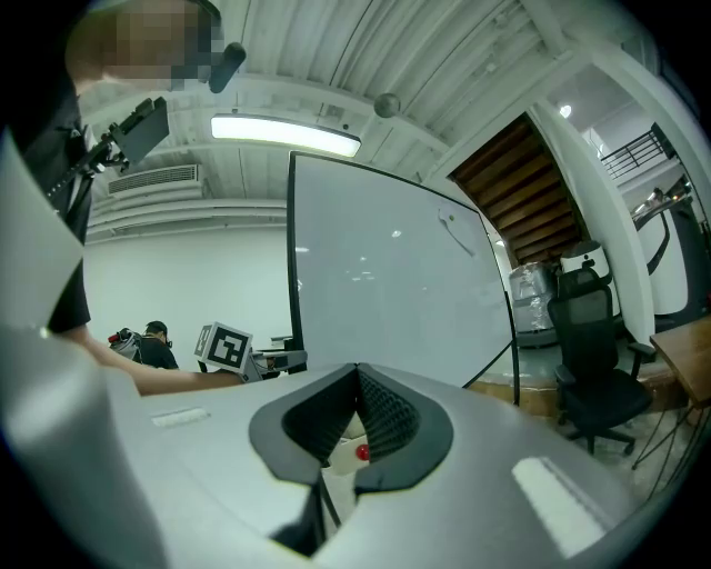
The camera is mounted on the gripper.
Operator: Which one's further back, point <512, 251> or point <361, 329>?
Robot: Comparing point <361, 329> and point <512, 251>, the more distant object is point <512, 251>.
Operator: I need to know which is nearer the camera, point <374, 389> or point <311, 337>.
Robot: Comparing how far point <374, 389> and point <311, 337> are from the camera, the nearer is point <374, 389>.
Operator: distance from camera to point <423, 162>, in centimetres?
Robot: The depth of point <423, 162> is 179.1 centimeters.
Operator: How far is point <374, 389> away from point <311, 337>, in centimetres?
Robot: The distance of point <374, 389> from point <311, 337> is about 29.5 centimeters.
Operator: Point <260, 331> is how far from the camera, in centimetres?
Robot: Point <260, 331> sits 174.5 centimeters from the camera.
